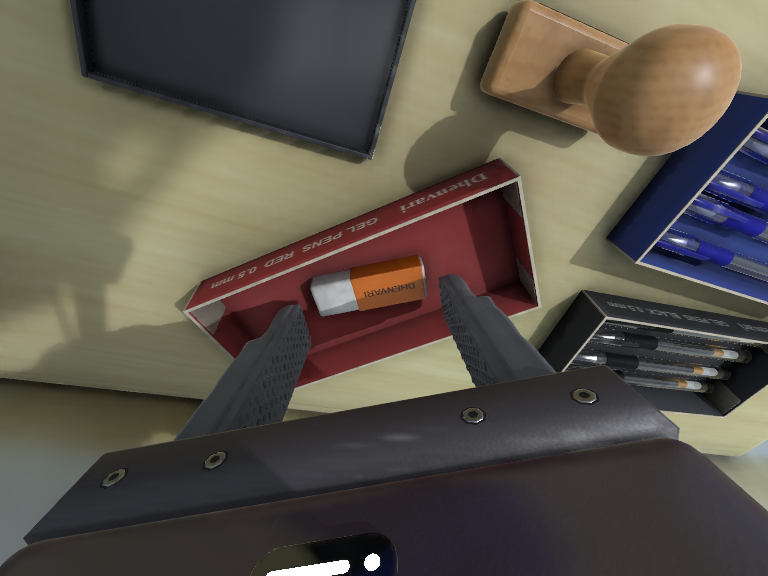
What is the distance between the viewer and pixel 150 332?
212mm

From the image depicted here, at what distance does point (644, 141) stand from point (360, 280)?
0.418ft

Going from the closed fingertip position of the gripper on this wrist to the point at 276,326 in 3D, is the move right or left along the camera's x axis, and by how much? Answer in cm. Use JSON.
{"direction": "left", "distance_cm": 4.3}

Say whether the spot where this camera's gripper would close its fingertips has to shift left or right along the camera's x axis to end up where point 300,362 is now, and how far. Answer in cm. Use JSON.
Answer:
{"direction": "left", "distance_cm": 3.3}

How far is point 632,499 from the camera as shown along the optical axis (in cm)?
4.5

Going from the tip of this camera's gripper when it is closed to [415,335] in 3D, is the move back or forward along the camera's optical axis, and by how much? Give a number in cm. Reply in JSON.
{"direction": "forward", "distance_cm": 2.2}

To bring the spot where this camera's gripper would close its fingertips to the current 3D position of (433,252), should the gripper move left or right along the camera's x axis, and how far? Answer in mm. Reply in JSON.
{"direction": "right", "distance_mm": 33}

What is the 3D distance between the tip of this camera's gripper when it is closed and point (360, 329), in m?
0.04

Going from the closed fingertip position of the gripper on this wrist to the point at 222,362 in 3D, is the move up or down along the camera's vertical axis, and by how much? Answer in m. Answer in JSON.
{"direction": "down", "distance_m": 0.037}

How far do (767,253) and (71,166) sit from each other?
37.5 centimetres

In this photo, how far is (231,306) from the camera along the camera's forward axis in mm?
203

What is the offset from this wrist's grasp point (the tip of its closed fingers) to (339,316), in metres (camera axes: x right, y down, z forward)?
(-0.022, 0.005, 0.029)

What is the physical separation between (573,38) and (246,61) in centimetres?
12.0

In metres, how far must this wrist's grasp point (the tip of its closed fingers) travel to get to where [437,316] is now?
0.05

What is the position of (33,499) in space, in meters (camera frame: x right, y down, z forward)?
(-0.190, 0.114, 0.189)

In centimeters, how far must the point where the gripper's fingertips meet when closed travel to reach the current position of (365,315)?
3.1

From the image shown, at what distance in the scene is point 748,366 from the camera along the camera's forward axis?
0.869 feet

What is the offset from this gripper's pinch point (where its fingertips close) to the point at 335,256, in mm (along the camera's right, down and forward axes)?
(-20, -29, 3)

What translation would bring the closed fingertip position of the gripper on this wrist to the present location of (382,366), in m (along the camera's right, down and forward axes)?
(0.005, 0.043, 0.061)

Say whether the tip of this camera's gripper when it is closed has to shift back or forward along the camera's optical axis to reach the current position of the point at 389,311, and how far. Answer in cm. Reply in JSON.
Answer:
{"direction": "forward", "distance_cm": 3.0}
